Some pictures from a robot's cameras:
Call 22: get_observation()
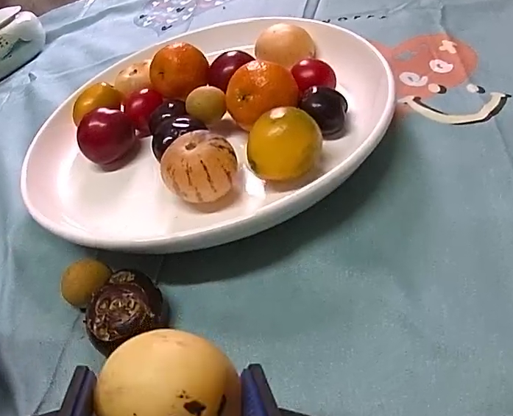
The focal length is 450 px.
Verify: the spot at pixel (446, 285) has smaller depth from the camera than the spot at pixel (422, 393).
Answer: nope
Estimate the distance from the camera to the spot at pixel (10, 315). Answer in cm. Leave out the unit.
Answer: 23.2
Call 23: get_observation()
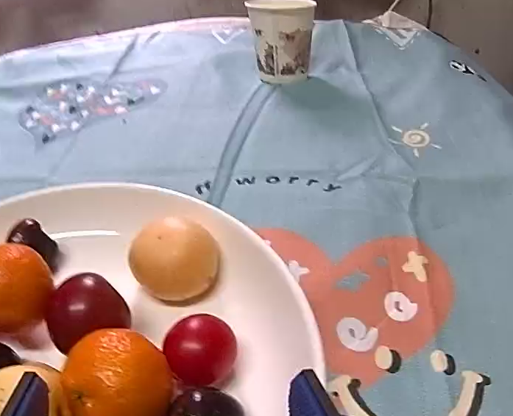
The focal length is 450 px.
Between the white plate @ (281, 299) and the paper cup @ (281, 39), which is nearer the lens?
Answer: white plate
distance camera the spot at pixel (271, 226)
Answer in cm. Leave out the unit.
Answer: 28.0
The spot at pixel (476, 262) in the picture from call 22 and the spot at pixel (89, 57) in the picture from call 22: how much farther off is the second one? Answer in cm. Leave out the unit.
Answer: 32.2
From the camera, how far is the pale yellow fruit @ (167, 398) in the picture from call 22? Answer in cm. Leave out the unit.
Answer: 9.2
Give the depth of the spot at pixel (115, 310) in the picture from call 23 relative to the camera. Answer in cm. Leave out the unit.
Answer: 18.7
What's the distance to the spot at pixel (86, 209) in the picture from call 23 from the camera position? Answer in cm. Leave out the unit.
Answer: 25.8
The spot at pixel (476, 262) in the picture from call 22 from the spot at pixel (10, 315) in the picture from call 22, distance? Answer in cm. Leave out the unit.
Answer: 25.5
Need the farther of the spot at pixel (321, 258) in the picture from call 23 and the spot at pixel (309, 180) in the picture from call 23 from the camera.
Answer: spot at pixel (309, 180) in the picture from call 23
